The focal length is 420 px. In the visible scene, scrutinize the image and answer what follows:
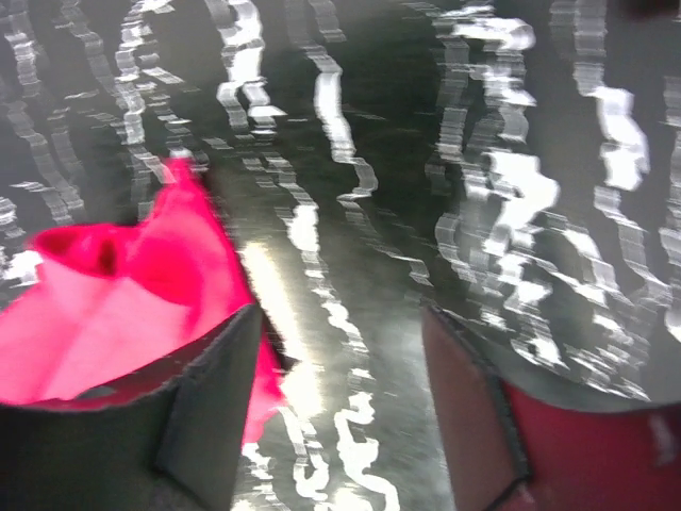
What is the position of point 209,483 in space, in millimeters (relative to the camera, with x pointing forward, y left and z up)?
(95, 31, -51)

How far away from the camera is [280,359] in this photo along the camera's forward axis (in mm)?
271

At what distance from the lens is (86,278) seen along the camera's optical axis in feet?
0.740

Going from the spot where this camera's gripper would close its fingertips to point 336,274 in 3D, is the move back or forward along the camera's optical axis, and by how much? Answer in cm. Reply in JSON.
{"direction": "forward", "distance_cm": 10.3}

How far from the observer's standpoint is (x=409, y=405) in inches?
10.57

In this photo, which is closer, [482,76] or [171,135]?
[482,76]

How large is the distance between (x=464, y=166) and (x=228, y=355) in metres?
0.170

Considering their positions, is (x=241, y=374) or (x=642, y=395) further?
(x=642, y=395)

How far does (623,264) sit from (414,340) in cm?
12.5

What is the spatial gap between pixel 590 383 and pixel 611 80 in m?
0.172

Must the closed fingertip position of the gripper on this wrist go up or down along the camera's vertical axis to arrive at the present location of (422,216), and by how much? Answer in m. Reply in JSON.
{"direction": "up", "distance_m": 0.044}

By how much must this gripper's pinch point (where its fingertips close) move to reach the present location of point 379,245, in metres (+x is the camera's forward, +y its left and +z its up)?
(0.095, -0.022, 0.028)

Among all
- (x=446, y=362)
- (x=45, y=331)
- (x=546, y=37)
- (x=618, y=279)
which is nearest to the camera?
(x=446, y=362)

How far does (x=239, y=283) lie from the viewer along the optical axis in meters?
0.250

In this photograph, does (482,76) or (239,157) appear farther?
(239,157)

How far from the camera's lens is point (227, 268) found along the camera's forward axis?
0.242 metres

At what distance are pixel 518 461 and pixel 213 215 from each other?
21.4 centimetres

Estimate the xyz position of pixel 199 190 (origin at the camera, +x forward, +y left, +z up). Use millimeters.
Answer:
(240, 84, 40)

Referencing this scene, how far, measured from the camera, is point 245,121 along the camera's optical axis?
0.235 meters

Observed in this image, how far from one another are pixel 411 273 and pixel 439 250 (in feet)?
0.069

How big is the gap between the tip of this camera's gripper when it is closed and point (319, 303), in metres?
0.110

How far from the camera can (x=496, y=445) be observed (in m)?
0.080

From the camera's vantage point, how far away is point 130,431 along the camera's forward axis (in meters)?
0.061

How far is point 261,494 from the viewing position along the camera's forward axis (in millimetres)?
300

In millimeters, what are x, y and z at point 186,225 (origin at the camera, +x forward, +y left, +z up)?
(233, 88, 20)

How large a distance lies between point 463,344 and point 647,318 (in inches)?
7.71

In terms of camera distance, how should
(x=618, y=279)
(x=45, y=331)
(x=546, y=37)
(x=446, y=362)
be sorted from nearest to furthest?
1. (x=446, y=362)
2. (x=546, y=37)
3. (x=618, y=279)
4. (x=45, y=331)
